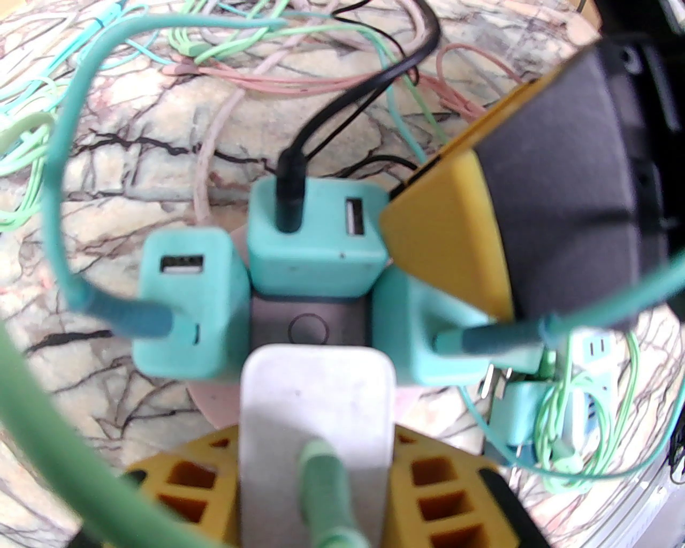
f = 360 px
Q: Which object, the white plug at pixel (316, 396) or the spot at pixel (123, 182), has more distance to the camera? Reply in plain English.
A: Given the white plug at pixel (316, 396) and the spot at pixel (123, 182), the farther one from the lens is the spot at pixel (123, 182).
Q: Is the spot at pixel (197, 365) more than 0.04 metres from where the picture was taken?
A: yes
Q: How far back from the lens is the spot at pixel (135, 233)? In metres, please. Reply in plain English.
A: In camera coordinates, the spot at pixel (135, 233) has a depth of 0.163 metres.
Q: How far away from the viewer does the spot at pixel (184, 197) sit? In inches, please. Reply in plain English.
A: The spot at pixel (184, 197) lies at roughly 6.8 inches from the camera.
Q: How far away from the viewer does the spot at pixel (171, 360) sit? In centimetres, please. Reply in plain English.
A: The camera is separated from the spot at pixel (171, 360) by 7.9 centimetres.
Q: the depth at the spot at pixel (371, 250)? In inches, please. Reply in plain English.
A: From where the picture was taken, the spot at pixel (371, 250) is about 3.6 inches away.
